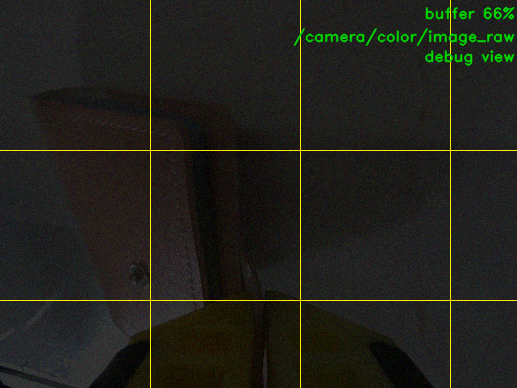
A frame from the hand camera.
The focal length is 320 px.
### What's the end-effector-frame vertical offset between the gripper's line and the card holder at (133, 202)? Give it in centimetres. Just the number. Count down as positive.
-2.7

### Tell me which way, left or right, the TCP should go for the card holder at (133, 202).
left

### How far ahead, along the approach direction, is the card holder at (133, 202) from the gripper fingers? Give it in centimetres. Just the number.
1.6

